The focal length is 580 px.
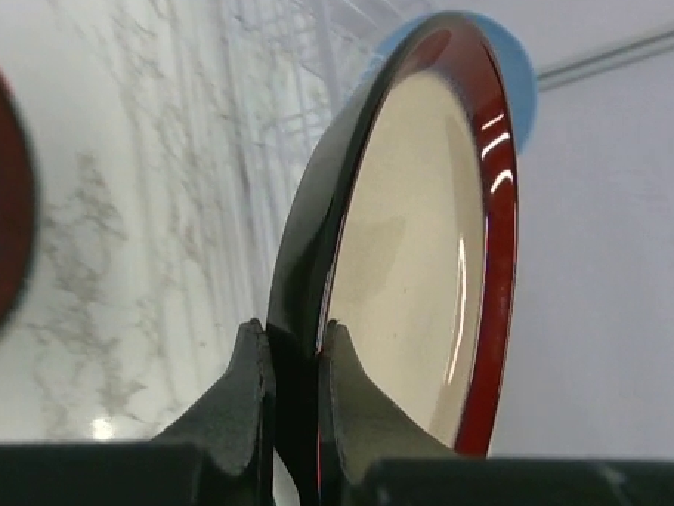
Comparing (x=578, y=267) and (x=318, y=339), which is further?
(x=578, y=267)

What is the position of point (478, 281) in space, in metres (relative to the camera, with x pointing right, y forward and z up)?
(0.065, 0.273, -0.014)

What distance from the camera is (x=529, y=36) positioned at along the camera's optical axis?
80.1cm

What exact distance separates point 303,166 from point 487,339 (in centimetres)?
33.3

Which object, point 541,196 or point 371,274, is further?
point 541,196

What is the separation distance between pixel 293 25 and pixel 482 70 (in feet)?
1.346

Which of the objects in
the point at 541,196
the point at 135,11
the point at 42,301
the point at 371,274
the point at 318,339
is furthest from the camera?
the point at 541,196

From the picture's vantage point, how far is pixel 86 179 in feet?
1.125

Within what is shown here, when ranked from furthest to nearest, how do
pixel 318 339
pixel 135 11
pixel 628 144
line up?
1. pixel 628 144
2. pixel 135 11
3. pixel 318 339

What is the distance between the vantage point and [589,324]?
893 millimetres

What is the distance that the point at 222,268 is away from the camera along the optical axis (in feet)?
1.427

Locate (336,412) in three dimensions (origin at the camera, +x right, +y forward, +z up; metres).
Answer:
(0.000, 0.087, -0.024)

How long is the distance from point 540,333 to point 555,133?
0.314 metres

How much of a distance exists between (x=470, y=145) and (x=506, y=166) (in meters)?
0.025

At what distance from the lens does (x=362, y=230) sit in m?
0.185

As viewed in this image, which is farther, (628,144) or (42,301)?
(628,144)

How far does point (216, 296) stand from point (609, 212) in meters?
0.682

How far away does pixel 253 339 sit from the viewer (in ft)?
0.415

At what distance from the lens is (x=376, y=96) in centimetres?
13.9

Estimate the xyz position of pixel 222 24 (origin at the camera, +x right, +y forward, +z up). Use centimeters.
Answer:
(-9.9, 49.8, 19.7)

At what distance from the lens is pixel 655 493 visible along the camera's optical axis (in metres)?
0.033

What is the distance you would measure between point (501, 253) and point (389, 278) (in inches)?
3.71

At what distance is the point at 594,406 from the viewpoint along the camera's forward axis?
34.87 inches
